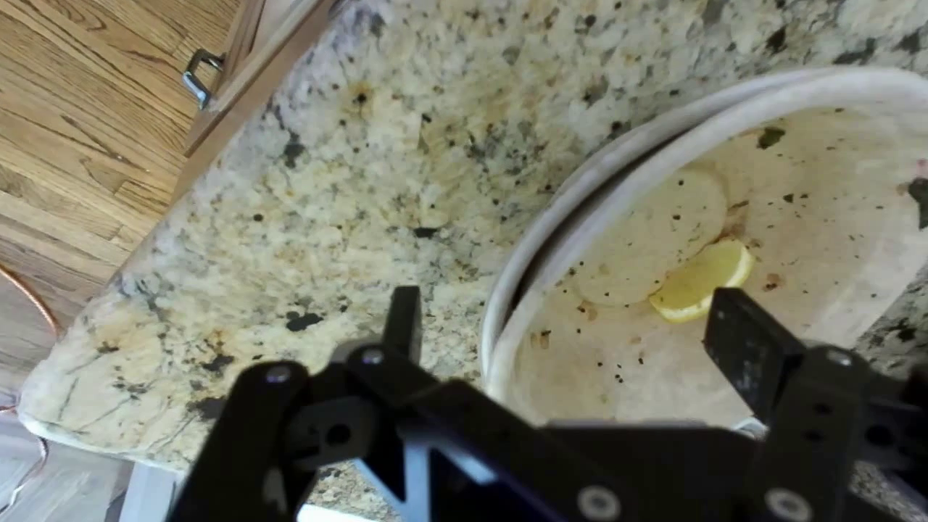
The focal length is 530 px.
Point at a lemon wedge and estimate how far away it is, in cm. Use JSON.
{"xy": [720, 267], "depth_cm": 27.7}
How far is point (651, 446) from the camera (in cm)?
9.1
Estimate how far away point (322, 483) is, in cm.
36.1
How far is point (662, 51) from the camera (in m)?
0.214
